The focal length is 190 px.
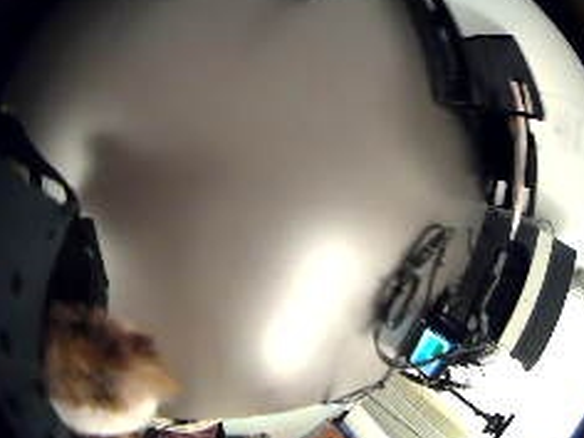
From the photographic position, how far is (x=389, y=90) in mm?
134

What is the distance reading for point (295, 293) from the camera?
0.138 metres

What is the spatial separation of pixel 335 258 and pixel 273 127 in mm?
108

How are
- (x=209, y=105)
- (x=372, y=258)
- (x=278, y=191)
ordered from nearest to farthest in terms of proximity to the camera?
(x=209, y=105)
(x=278, y=191)
(x=372, y=258)

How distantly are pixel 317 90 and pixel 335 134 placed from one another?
0.032m

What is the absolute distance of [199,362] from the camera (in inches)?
4.66

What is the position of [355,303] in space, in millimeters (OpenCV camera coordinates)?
(66, 88, 178)

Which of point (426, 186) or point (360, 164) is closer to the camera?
point (360, 164)

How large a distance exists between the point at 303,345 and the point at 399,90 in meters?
0.264

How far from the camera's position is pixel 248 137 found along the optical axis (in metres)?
0.097

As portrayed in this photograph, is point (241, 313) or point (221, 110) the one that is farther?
point (241, 313)

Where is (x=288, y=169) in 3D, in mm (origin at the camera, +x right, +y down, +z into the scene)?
(-2, -31, 113)

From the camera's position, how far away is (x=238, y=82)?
8.6 centimetres

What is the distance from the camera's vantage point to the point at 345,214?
14.2 cm

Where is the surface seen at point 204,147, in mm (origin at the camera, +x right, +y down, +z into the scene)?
(-45, -37, 88)

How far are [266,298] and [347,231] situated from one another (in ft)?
0.270

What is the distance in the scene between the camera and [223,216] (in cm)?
10.2

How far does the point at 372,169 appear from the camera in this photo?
0.473 feet

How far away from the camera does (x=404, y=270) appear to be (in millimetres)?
213

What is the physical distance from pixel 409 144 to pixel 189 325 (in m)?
0.248

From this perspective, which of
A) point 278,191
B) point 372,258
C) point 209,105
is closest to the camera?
point 209,105

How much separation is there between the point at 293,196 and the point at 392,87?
13.9cm
